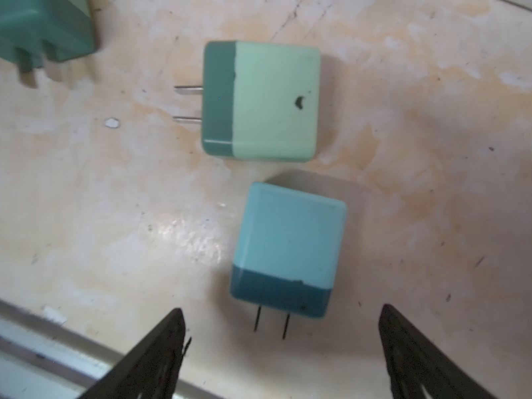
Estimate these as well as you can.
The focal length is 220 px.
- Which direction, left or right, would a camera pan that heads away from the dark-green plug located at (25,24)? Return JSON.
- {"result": "right"}
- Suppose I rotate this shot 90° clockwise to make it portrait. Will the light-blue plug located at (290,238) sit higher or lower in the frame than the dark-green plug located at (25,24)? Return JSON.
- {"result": "lower"}
